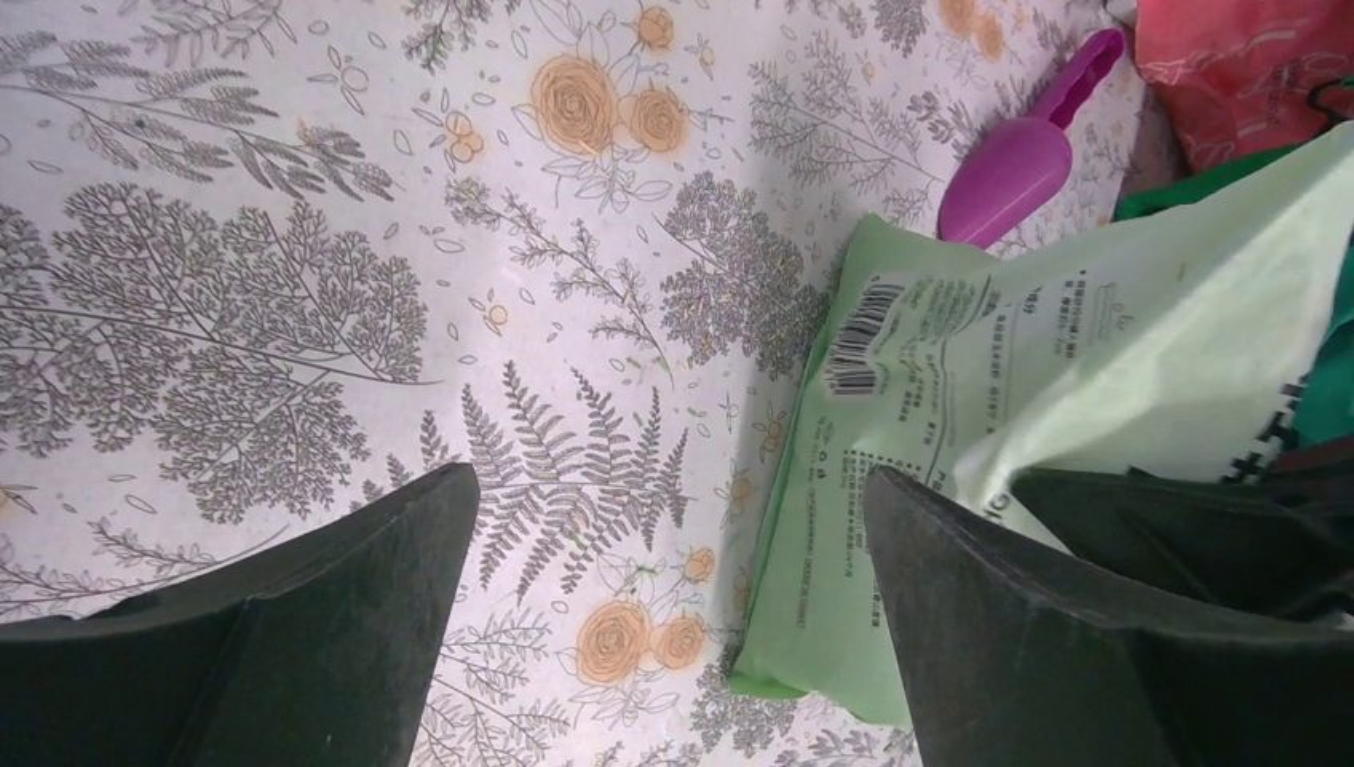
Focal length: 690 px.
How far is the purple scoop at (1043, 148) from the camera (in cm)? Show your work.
Real size ≈ 4.9 cm
Edge pixels: (1014, 119), (1068, 173)
Size in pixels = sqrt((1068 - 1014)^2 + (173 - 119)^2) = 76 px
Depth = focal length * real size / size in pixels = 690 * 4.9 / 76 = 44.5 cm
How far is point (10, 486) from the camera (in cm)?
19.2
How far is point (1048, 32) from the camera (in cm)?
49.2
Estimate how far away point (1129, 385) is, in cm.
23.4
